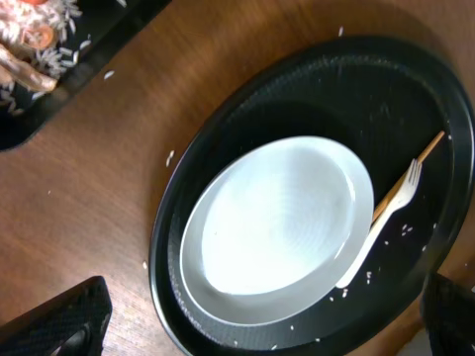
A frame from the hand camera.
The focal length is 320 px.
**After a 8.6 cm push forward along its pointing axis, is the end effector still shy of the black tray at (362, 92)? Write 1 for yes and 0 for no.**
1

**Does the robot need to move its hand up or down, as its camera sees things, to point at the black tray at (362, 92)?**
up

**To grab the black tray at (362, 92), do I steer left or right?**
right

